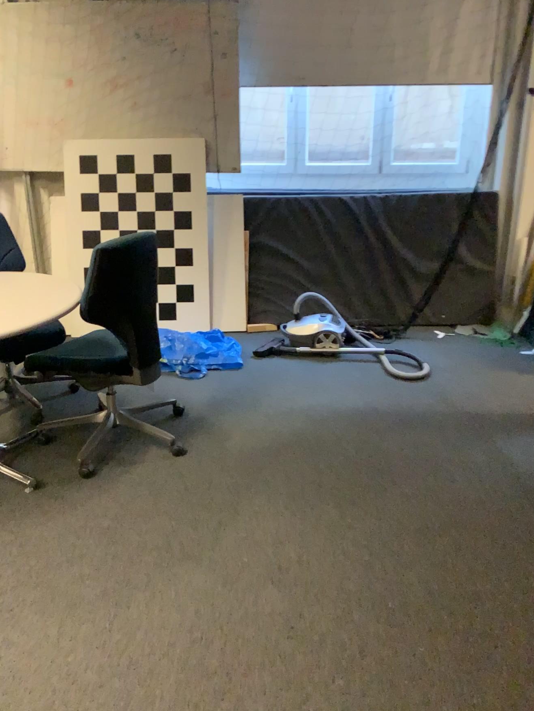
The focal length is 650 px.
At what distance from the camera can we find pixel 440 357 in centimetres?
391

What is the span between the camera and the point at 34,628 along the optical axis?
193 centimetres

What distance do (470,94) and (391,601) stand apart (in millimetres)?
3702

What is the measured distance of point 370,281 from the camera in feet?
14.4

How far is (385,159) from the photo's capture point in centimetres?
467

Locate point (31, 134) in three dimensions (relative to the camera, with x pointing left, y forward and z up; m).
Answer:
(1.56, 4.23, 1.46)

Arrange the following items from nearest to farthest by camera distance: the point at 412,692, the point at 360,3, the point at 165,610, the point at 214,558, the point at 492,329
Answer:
the point at 412,692
the point at 165,610
the point at 214,558
the point at 360,3
the point at 492,329

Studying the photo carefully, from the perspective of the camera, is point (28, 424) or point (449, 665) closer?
point (449, 665)

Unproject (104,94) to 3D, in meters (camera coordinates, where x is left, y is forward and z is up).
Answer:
(1.04, 4.09, 1.67)

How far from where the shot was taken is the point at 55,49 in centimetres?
402

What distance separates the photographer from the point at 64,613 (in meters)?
1.99

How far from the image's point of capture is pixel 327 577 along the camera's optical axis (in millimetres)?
2135

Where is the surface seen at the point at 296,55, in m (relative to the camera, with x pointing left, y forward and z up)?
(-0.19, 4.04, 1.91)

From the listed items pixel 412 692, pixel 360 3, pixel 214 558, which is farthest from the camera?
pixel 360 3

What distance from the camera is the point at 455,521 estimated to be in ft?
7.88

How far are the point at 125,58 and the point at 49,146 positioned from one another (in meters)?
0.77

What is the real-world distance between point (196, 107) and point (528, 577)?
10.8 feet

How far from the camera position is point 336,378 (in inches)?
143

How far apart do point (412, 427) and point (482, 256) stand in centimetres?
174

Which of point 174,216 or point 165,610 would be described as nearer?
point 165,610

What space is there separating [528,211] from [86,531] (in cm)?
332

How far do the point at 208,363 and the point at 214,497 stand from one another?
1288 mm
